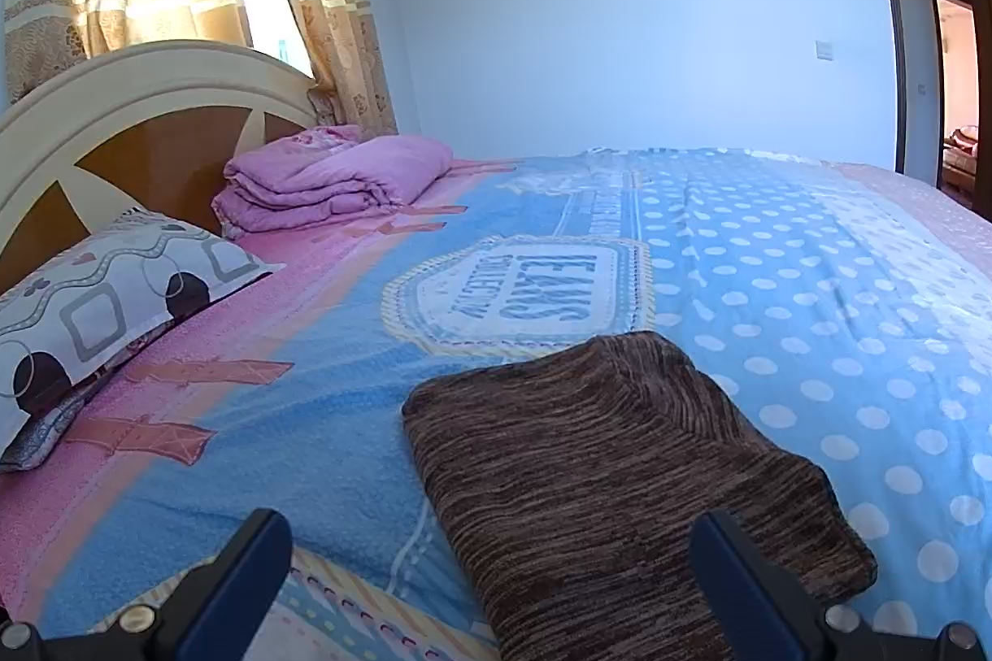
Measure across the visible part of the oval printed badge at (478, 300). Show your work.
True span: about 30.9 cm
Opposite edges: (381, 306), (652, 290)
Span in the image = sqrt((652 - 381)^2 + (306 - 290)^2) = 271 px
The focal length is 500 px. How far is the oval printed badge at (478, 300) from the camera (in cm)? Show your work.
Distance from the camera = focal length * true span / span in the image = 500 * 30.9 / 271 = 57.0 cm
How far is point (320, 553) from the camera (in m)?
0.265
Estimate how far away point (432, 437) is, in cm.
30.5
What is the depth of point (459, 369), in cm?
43.0
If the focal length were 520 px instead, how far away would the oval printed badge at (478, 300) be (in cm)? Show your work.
Distance from the camera = focal length * true span / span in the image = 520 * 30.9 / 271 = 59.3 cm
